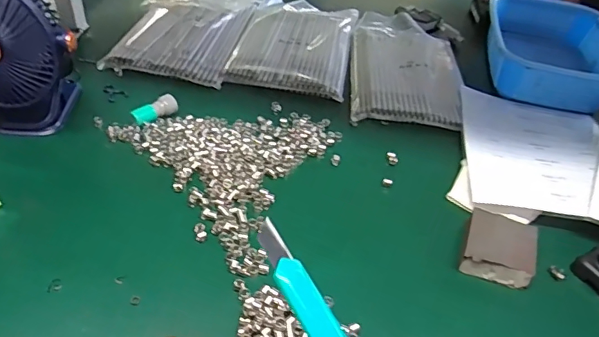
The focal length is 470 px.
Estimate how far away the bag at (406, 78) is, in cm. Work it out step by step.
Edges: (404, 12), (404, 122)
Real size ≈ 17.9 cm
Size in pixels = 122 − 12 = 110 px
Distance from the camera = focal length × real size ÷ size in pixels = 470 × 17.9 ÷ 110 = 76.5 cm
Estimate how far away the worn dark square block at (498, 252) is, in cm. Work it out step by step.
Edges: (465, 240), (536, 261)
Real size ≈ 7.8 cm
Size in pixels = √((536 − 465)² + (261 − 240)²) = 74 px
Distance from the camera = focal length × real size ÷ size in pixels = 470 × 7.8 ÷ 74 = 49.5 cm
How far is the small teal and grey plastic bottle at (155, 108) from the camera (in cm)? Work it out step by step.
Edges: (135, 121), (176, 100)
Real size ≈ 5.9 cm
Size in pixels = √((176 − 135)² + (121 − 100)²) = 46 px
Distance from the camera = focal length × real size ÷ size in pixels = 470 × 5.9 ÷ 46 = 60.3 cm
